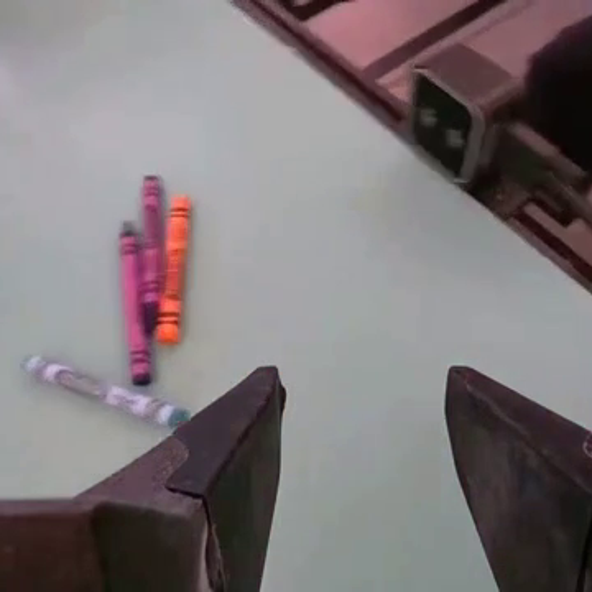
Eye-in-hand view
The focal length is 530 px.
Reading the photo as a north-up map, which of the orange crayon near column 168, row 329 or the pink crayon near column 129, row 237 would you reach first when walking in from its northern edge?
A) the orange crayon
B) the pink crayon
B)
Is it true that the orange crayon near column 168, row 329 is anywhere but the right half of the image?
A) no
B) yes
B)
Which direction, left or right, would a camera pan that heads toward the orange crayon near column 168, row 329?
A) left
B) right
A)
